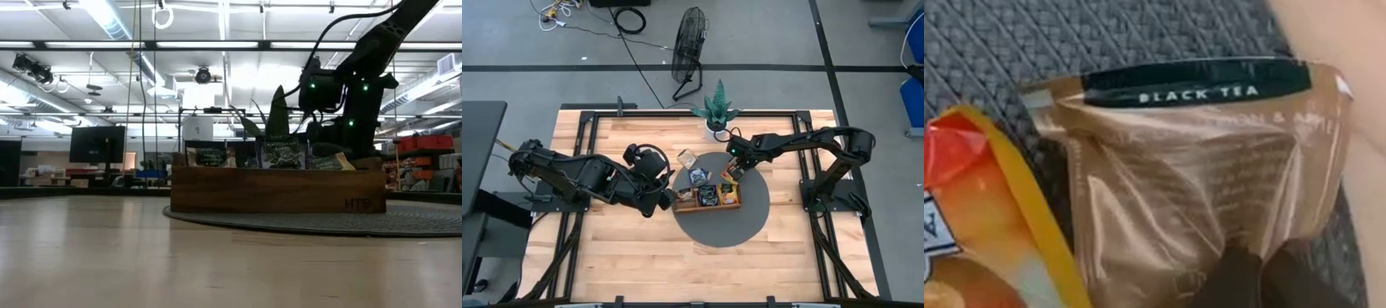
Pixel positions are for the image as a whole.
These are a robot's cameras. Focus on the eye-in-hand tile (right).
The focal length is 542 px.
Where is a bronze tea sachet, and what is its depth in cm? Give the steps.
Location: (1209, 170)
Endpoints: (1074, 227), (1346, 137)
Size in the image = √((1346 - 1074)² + (227 - 137)²) = 287 px
Actual size ≈ 5.6 cm
Depth = focal length × actual size / size in the image = 542 × 5.6 / 287 = 10.6 cm
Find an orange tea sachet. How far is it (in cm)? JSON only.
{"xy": [924, 287], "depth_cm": 10.0}
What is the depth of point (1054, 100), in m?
0.101
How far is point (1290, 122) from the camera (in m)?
0.102
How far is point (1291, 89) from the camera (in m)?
0.101
